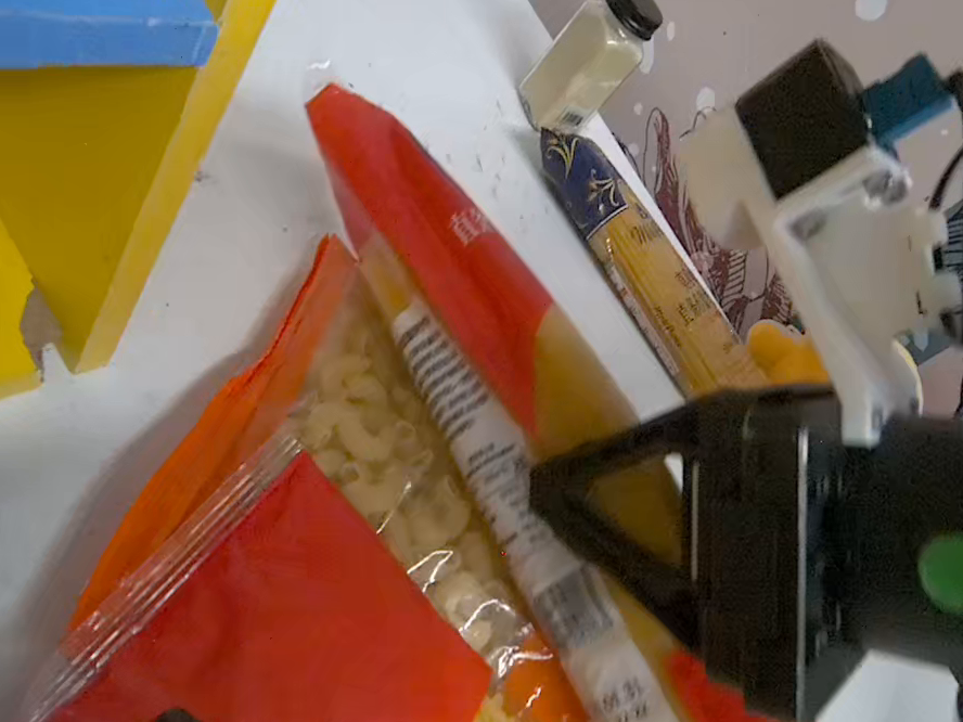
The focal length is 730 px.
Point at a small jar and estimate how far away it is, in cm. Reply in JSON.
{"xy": [598, 51], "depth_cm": 48.9}
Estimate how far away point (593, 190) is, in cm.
48.6
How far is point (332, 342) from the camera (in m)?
0.281
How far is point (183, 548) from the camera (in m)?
0.210
